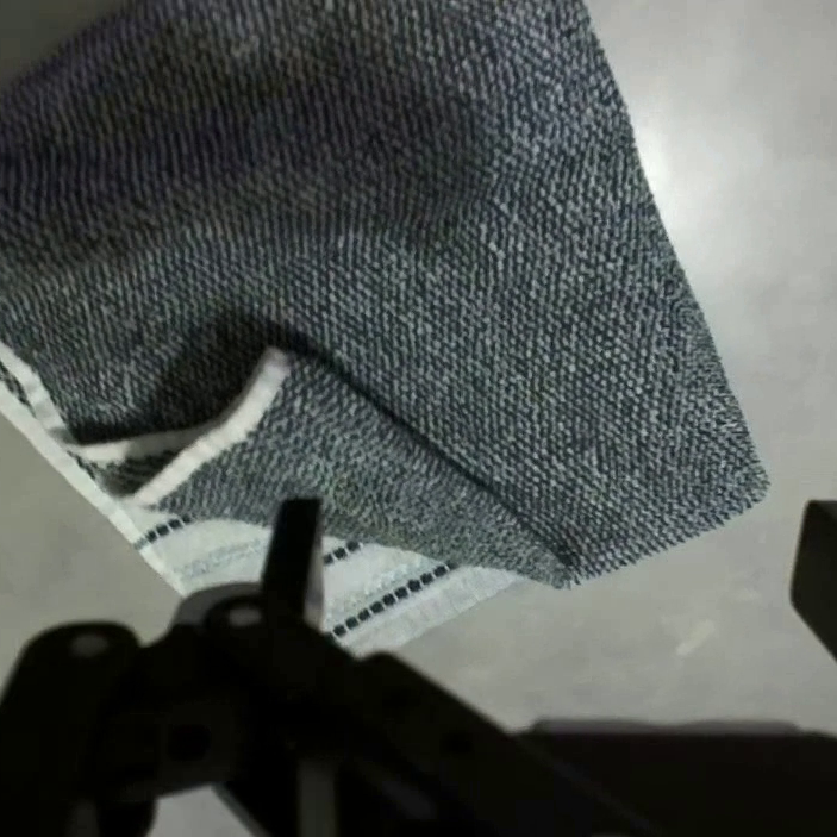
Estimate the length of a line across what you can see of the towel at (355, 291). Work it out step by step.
True span ≈ 23.4 cm
Edges: (12, 422), (646, 181)
Apparent span = √((646 - 12)² + (422 - 181)²) = 678 px
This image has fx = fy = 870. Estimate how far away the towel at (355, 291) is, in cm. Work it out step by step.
Distance = focal length × true span / apparent span = 870 × 23.4 / 678 = 30.0 cm
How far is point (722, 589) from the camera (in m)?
0.386
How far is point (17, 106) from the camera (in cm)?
25.1
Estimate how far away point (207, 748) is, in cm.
11.5
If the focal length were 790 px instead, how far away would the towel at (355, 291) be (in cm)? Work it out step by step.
Distance = focal length × true span / apparent span = 790 × 23.4 / 678 = 27.3 cm
